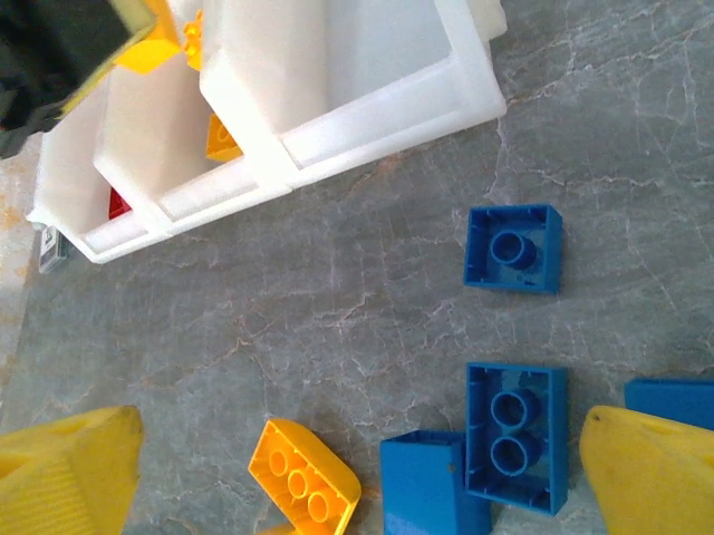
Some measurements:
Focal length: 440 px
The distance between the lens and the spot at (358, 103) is 19.4 centimeters.
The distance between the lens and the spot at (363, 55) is 25.7 centimeters.
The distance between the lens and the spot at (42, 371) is 49.0 centimeters.
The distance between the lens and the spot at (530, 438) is 15.5 centimeters.
